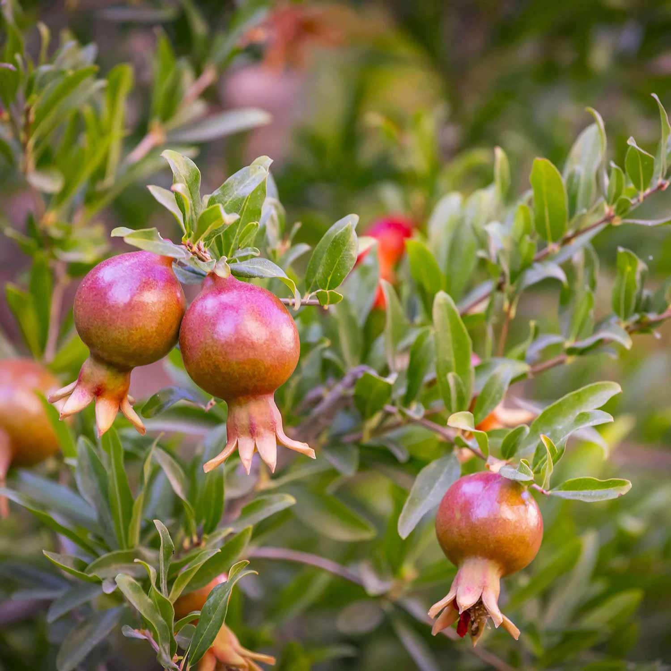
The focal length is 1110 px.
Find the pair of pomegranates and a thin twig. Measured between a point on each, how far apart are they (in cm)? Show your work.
Pair of pomegranates: at (208, 338), depth ~ 33.4 cm
Thin twig: at (306, 560), depth ~ 49.9 cm
Gap across the image ~ 10.4 cm
Depth gap = 49.9 - 33.4 = 16.5 cm
Distance = sqrt(gap across the image**2 + depth gap**2) = sqrt(10.4**2 + 16.5**2) = 19.5 cm
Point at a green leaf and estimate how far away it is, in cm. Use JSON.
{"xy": [452, 353], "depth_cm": 40.8}
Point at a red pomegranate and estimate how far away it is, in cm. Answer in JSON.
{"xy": [242, 363], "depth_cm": 33.5}
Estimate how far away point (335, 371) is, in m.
0.46
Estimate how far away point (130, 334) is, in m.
0.34
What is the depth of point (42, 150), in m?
0.51
